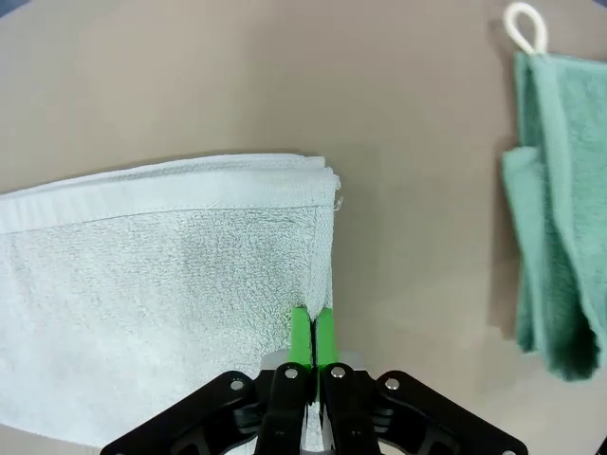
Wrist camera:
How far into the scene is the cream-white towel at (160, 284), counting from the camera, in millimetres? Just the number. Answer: 143
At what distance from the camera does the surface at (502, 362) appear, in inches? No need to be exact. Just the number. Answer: 8
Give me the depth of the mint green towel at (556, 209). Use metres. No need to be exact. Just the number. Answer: 0.14
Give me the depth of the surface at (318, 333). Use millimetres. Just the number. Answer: 126
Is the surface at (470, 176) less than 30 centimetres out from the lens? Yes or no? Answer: Yes
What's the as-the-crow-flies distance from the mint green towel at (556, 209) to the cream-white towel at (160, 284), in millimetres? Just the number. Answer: 198
